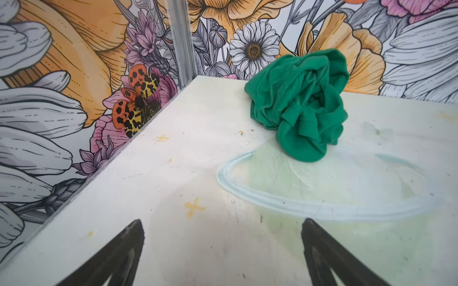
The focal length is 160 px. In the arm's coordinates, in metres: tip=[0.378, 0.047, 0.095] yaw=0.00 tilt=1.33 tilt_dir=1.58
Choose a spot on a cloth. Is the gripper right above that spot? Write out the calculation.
Cloth: pixel (294, 89)
Where the gripper would land: (225, 270)
Error right in the image ≈ 0.097 m
Error up in the image ≈ 0.161 m
Image right, in the arm's axes = (cos(yaw), sin(yaw)) = (cos(0.00), sin(0.00)) = (1.000, 0.000)
Image up, in the arm's axes = (-sin(yaw), cos(yaw)) = (0.000, 1.000)
Move = error right × image right + error up × image up = 0.097 × (1.000, 0.000) + 0.161 × (0.000, 1.000) = (0.097, 0.161) m
Target = tip + move = (0.378, 0.047) + (0.097, 0.161) = (0.475, 0.208) m
Distance to move = √(0.097² + 0.161²) = 0.188 m
Lined up (within 0.02 m)? 0.188 ≥ 0.02, so no
